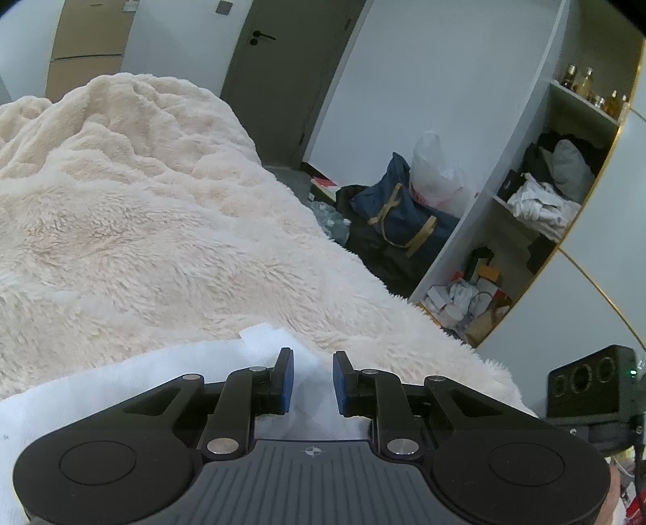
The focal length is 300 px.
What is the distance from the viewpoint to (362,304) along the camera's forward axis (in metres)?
0.255

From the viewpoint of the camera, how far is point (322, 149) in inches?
90.19

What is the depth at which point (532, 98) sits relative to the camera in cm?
71.7

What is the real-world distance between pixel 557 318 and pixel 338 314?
38.99 inches

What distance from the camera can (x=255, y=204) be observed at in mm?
447

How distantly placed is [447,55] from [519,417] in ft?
6.632

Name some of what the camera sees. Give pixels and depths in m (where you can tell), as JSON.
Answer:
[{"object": "grey door", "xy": [274, 80], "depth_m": 1.822}, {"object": "white shopping bag", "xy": [121, 383]}, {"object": "white plastic sack", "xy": [432, 177], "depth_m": 1.296}, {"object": "fluffy cream blanket", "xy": [162, 222], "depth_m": 0.216}, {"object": "navy duffel", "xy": [404, 214], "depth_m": 1.347}]

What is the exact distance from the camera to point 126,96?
18.18 inches

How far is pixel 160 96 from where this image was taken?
1.817 ft

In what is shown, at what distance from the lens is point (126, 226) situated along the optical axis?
19.7 centimetres

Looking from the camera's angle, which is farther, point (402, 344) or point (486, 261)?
point (486, 261)

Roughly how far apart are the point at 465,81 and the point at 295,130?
1.401 metres

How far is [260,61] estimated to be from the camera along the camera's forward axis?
1659mm

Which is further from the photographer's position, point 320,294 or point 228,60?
point 228,60

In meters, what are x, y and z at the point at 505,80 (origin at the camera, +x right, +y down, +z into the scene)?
(1.017, -1.095, 1.062)

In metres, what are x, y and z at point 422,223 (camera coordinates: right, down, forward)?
(0.506, -0.298, 1.311)

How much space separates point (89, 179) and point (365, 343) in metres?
0.422

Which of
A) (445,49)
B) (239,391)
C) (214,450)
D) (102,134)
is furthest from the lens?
(445,49)
